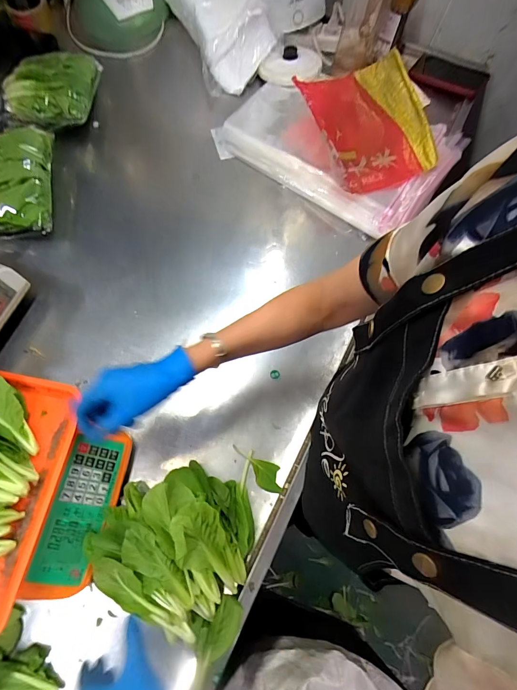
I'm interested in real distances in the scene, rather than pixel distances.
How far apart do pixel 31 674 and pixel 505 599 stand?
0.568m

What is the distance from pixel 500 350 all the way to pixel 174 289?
53.9 cm

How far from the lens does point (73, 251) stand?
697 millimetres

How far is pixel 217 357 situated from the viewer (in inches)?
15.77

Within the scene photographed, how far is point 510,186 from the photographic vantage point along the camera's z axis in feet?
0.757

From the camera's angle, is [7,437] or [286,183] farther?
[286,183]

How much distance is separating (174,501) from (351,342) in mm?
395

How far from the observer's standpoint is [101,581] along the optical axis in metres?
0.400

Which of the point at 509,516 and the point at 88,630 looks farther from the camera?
the point at 88,630

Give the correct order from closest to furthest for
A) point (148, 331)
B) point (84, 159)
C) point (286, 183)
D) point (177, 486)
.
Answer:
point (177, 486), point (148, 331), point (286, 183), point (84, 159)

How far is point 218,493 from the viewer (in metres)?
0.499

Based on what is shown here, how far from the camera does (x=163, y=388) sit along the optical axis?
0.376 meters

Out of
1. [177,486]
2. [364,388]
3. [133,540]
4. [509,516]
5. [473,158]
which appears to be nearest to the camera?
[509,516]

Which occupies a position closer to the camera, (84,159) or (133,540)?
(133,540)

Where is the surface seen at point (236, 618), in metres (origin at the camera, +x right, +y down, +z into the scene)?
(-0.032, 0.374, 0.426)

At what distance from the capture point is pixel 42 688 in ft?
1.267

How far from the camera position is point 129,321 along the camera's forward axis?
0.624 metres

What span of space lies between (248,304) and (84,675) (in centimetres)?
58.6

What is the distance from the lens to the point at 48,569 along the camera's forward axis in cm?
39.7

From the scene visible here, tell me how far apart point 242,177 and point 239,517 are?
2.233ft

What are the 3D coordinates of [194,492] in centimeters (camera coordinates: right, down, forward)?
(-9.0, 20.7, 44.9)

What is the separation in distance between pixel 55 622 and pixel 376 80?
114.4 cm

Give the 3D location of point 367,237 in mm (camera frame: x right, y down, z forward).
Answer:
(210, -203, 717)
